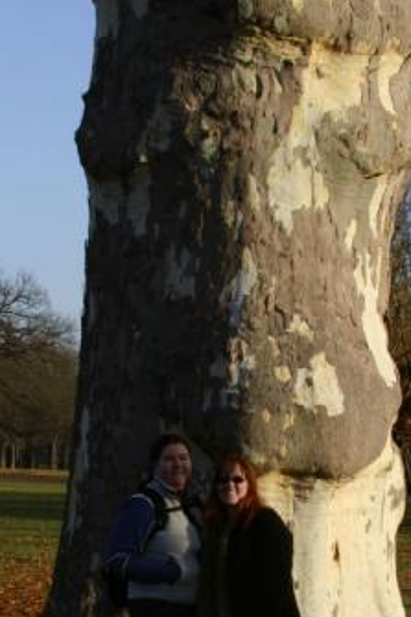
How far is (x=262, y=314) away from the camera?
6716mm

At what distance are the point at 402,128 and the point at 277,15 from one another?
918 millimetres

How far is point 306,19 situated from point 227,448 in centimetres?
197

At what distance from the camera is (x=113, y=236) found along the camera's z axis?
7139 mm

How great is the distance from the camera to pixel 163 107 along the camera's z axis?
273 inches

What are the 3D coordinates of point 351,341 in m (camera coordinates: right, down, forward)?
(0.69, 0.16, 6.97)

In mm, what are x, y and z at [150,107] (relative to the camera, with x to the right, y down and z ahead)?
(-255, -921, 6970)

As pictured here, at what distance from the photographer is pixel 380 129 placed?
23.5 feet

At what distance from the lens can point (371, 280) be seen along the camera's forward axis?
23.9ft

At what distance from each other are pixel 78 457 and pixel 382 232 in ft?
6.17

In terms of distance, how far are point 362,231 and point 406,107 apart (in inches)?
26.2

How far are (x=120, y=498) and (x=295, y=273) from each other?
53.1 inches

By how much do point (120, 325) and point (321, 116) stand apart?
1.35 meters

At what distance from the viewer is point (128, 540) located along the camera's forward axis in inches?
256

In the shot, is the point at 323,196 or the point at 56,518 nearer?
the point at 323,196

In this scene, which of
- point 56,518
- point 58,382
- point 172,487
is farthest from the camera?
point 58,382

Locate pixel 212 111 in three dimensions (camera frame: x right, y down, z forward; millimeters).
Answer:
(34, -889, 6847)

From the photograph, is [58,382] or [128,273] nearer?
[128,273]

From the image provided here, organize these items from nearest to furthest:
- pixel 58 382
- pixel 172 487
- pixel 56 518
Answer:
1. pixel 172 487
2. pixel 56 518
3. pixel 58 382

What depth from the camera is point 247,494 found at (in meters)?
6.57

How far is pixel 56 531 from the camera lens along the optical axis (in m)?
30.5

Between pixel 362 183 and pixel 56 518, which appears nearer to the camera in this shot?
pixel 362 183

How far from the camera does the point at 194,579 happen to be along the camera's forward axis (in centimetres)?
663
